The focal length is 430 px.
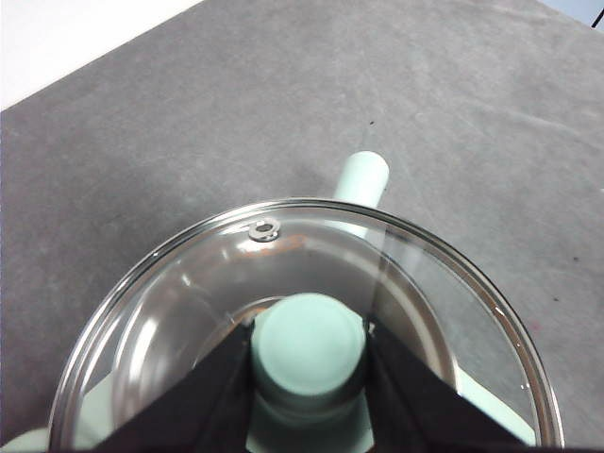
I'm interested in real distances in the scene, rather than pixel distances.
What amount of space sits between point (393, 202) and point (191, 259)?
0.288 meters

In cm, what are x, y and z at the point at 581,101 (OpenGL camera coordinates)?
(33.1, 15.2, -52.2)

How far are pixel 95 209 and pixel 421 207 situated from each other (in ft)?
1.012

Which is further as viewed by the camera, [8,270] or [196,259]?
[8,270]

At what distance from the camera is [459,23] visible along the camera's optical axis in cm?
58.5

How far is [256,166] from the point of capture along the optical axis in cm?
43.5

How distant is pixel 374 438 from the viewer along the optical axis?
0.107 m

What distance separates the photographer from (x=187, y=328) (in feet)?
0.542

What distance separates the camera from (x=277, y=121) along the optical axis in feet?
1.541

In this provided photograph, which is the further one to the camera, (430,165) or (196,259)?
(430,165)

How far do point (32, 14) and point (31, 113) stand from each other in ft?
0.314

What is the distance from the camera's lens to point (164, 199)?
406 mm

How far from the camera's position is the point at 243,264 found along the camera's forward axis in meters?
0.179

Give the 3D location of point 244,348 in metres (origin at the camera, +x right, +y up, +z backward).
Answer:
(-0.015, -0.029, -0.102)

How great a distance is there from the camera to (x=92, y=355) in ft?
0.494

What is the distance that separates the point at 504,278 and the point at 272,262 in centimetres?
28.8

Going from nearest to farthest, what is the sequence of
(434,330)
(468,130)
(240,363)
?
(240,363), (434,330), (468,130)

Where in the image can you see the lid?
(311, 311)
